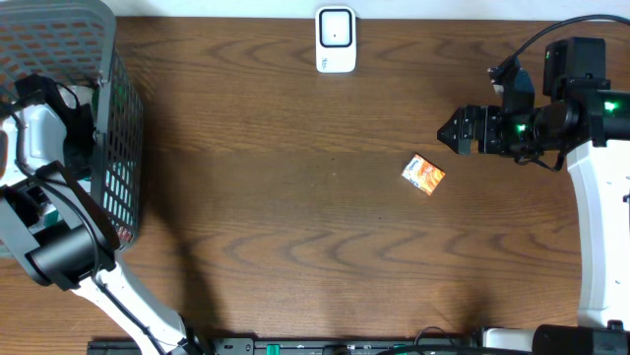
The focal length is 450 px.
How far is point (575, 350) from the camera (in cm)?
41.5
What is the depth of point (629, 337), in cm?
45.4
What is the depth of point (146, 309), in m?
0.613
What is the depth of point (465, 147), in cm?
62.5
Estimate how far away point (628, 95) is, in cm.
45.6
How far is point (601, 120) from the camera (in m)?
0.444
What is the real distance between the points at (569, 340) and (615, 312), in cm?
5.3
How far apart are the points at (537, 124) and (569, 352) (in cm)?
26.6
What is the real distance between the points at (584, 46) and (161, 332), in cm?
65.4
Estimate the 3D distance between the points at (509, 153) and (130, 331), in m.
0.576
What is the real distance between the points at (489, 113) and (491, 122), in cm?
1.2
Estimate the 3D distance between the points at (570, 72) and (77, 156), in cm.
75.4
